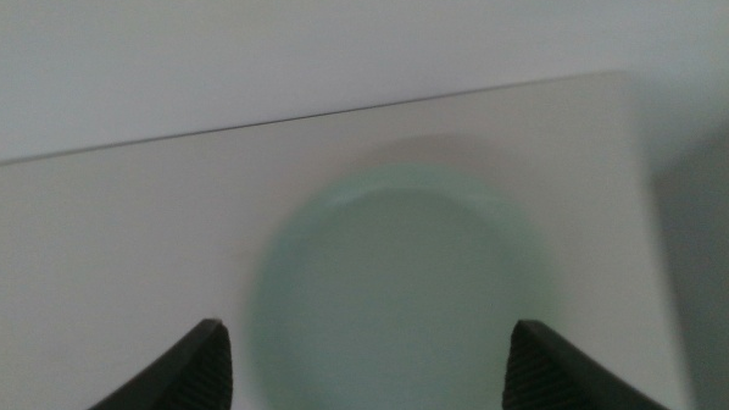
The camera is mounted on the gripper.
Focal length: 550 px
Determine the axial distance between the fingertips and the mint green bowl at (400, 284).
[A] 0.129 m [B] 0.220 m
B
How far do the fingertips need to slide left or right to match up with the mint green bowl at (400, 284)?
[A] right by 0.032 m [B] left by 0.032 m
A
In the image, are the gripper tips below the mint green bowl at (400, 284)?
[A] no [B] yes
B
